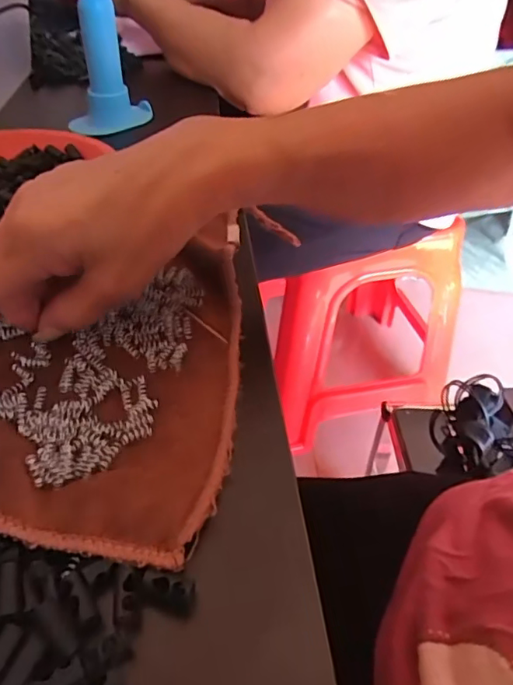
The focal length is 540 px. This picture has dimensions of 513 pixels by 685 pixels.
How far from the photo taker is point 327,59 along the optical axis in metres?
0.585

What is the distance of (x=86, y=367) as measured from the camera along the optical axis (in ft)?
0.886

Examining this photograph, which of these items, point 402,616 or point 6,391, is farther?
point 402,616

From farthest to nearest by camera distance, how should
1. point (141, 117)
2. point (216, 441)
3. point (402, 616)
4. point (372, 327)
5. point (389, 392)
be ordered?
point (372, 327) > point (389, 392) > point (141, 117) > point (402, 616) > point (216, 441)

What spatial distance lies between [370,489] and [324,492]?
40mm

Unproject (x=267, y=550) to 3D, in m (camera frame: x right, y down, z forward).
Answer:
(0.007, 0.147, 0.400)

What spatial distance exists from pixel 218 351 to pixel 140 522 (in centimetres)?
10.3

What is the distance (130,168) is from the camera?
240mm

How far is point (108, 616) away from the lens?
0.654ft

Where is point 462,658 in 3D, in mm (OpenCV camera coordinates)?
(99, 151, 282)

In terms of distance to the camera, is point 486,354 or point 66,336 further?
point 486,354

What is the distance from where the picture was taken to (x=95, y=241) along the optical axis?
234mm

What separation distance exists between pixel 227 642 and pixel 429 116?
0.338m

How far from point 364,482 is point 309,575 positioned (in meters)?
0.123

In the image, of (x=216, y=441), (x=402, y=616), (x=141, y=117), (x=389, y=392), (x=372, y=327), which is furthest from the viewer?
(x=372, y=327)

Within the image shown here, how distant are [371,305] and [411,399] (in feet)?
1.321

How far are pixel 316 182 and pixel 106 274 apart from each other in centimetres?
12.2

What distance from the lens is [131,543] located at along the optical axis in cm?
20.2

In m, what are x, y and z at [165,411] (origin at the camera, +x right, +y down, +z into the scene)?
(-0.043, 0.032, 0.254)

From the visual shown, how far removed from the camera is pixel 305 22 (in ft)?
1.804

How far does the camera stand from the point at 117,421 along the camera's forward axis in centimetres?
24.9

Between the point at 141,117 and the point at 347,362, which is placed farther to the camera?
the point at 347,362

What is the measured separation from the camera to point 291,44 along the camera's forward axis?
0.555 metres
